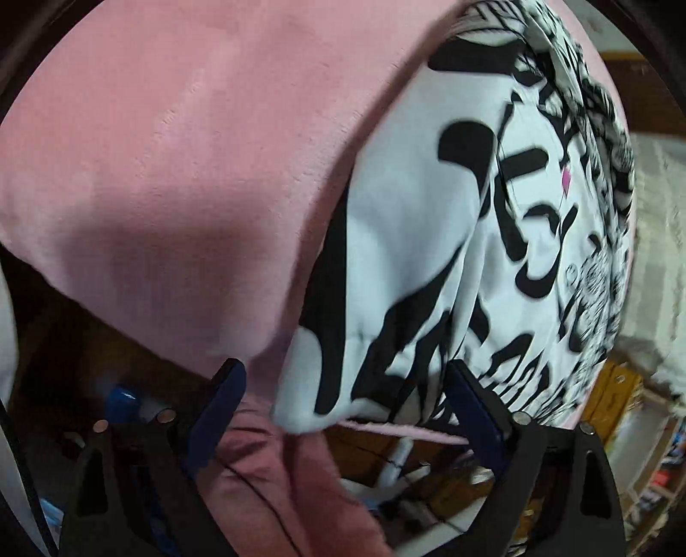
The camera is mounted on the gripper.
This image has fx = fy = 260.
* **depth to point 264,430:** 43.6cm
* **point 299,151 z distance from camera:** 9.0cm
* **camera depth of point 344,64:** 8.0cm
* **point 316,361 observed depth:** 8.9cm
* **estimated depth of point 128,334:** 9.0cm
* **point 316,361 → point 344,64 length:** 11.9cm
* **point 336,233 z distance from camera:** 8.5cm
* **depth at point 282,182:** 9.2cm
